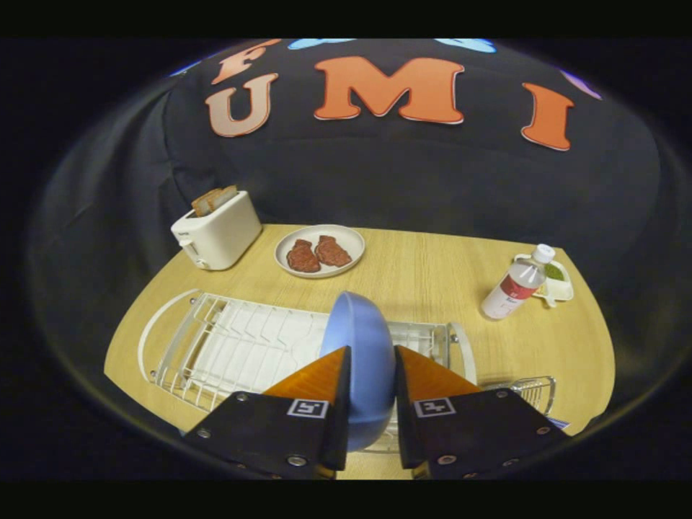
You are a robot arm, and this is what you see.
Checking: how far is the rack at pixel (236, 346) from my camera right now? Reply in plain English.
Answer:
The rack at pixel (236, 346) sits about 0.338 meters away.
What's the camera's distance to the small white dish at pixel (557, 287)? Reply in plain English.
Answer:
0.366 meters.
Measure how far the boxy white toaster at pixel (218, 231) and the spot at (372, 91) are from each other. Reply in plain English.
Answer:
Best guess: 0.444 meters.
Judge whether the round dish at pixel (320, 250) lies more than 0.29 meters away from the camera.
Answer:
Yes.
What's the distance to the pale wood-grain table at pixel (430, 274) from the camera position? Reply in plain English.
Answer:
Somewhere near 0.448 meters.
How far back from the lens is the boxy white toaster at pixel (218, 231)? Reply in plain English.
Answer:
0.427 meters from the camera.
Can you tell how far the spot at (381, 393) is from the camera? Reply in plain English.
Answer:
It's 0.098 meters away.
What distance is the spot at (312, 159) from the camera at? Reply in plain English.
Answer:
It's about 0.506 meters away.
